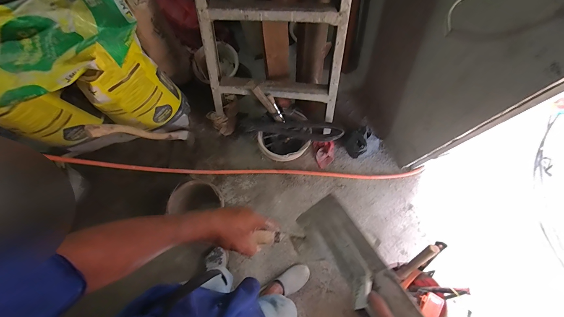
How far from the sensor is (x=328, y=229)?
1.542 feet

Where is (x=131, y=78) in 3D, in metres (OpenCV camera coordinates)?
(-0.564, -0.301, 0.951)

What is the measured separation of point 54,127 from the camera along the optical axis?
1.05m

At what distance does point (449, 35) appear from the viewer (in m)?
0.83

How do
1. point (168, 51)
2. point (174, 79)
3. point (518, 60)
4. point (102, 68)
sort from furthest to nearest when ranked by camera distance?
point (174, 79), point (168, 51), point (102, 68), point (518, 60)

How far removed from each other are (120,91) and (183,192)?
49.5 centimetres

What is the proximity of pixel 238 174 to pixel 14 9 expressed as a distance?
1.03m

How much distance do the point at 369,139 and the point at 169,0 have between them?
1200 millimetres

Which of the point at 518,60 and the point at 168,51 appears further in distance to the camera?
the point at 168,51

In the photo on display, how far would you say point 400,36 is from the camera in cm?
107.1

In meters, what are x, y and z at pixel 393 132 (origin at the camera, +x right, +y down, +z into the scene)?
(0.576, -0.135, 1.302)

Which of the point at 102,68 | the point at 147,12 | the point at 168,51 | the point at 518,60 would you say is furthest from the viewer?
the point at 168,51

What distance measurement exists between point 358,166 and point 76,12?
1.33 meters

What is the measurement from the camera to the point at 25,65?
2.731ft

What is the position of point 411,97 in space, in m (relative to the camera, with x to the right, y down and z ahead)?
(0.590, -0.277, 1.148)

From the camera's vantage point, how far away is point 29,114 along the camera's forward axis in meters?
0.92

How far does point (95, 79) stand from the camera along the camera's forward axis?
0.84m

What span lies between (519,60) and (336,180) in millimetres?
840

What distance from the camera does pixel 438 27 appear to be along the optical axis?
33.89 inches

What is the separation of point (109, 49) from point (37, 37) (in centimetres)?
36.9

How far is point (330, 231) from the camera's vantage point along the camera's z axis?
468mm

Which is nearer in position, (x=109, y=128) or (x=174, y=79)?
(x=109, y=128)

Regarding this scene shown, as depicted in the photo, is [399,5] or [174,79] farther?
[174,79]
